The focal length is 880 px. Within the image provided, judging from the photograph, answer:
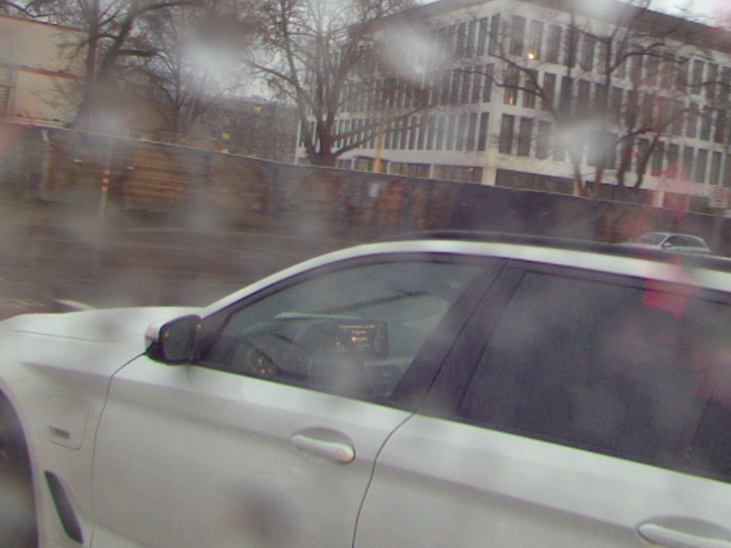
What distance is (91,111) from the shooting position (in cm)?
2692

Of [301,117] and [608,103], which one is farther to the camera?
[301,117]

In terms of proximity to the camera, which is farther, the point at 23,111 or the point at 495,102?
the point at 495,102

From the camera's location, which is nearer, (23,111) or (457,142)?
(23,111)

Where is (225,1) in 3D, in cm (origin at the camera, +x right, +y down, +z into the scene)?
(-431, -819, 2739)

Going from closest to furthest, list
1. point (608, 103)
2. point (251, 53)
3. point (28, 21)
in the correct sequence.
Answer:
point (608, 103), point (28, 21), point (251, 53)

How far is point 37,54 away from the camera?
53585 mm

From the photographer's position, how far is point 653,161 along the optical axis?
146ft

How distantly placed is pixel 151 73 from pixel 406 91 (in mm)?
8734

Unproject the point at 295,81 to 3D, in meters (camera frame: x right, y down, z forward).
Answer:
(-4.94, -13.23, 62.64)

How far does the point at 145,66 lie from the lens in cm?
2609

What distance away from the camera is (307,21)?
51.3 meters

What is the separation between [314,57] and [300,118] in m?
7.31

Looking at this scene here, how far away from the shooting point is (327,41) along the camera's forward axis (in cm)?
6283

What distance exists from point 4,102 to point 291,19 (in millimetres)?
16693

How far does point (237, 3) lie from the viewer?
2745 cm

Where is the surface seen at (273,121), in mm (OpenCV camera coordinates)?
(-7083, -11486, 68843)

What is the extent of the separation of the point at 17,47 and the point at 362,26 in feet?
71.7

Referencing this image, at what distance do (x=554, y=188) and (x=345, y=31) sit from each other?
1924cm

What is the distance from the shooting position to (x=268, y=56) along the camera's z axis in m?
53.9

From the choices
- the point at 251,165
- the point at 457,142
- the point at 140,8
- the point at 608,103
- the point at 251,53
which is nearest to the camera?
the point at 140,8

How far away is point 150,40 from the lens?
2706 centimetres

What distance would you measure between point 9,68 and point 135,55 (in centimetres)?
2997
